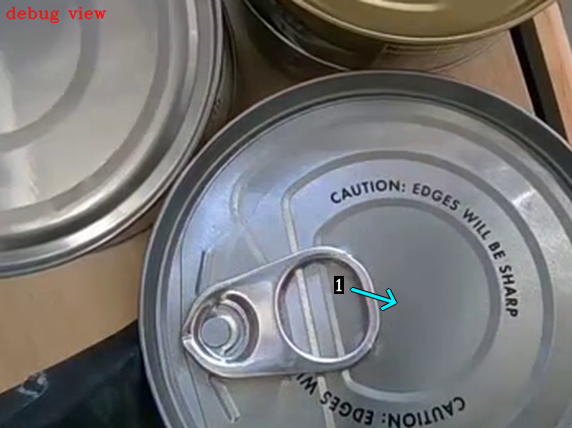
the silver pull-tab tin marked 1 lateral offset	3 millimeters to the left.
